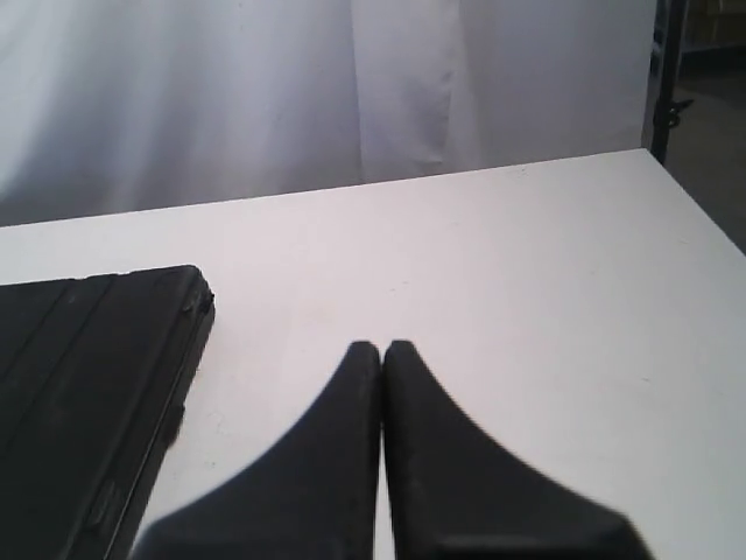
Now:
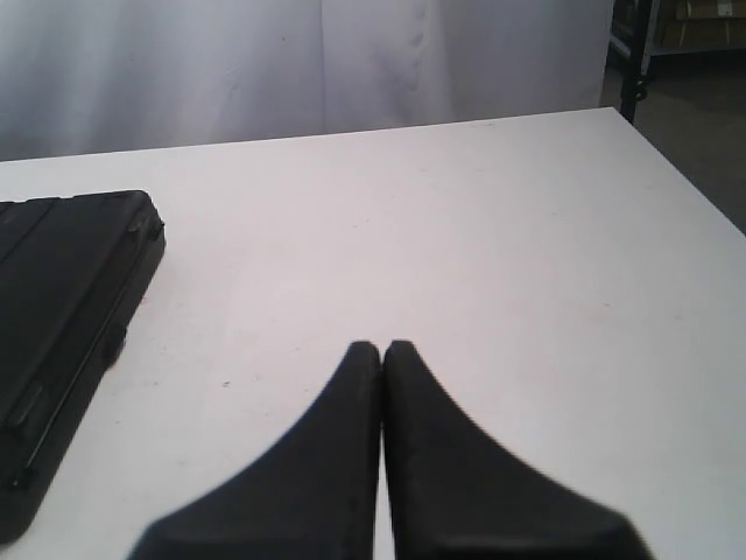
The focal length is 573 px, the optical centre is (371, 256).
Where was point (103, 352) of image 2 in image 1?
[164, 435]
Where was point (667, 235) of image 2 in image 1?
[705, 296]
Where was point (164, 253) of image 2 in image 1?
[214, 322]
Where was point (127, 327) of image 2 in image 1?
[184, 403]
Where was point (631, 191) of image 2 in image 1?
[667, 246]
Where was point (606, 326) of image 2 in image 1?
[646, 401]
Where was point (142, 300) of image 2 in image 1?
[196, 372]
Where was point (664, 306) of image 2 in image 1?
[704, 378]
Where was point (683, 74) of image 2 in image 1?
[718, 70]
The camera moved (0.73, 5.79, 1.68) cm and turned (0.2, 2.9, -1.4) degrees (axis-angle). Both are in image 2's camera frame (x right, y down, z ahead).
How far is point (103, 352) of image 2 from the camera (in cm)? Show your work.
Match in image 1: (164, 435)
Lens distortion: small
Corrected for the turn = (164, 435) rotated by (-0.2, -2.9, 1.4) degrees = (126, 435)
Disparity in y = 435 - 352 = 83 px
Pixels from centre = 435 - 256 = 179 px
Depth = (focal length * move down - pixels from centre * move ahead) / disparity = (573 * 5.79 - 179 * 1.68) / 83 = (3317.67 - 300.72) / 83 = 3016.95 / 83 = 36.3 cm
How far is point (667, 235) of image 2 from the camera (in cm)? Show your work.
Match in image 1: (705, 296)
Lens distortion: small
Corrected for the turn = (705, 296) rotated by (-0.2, -2.9, 1.4) degrees = (666, 304)
Disparity in y = 304 - 235 = 69 px
Pixels from centre = 304 - 256 = 48 px
Depth = (focal length * move down - pixels from centre * move ahead) / disparity = (573 * 5.79 - 48 * 1.68) / 69 = (3317.67 - 80.64) / 69 = 3237.03 / 69 = 46.9 cm
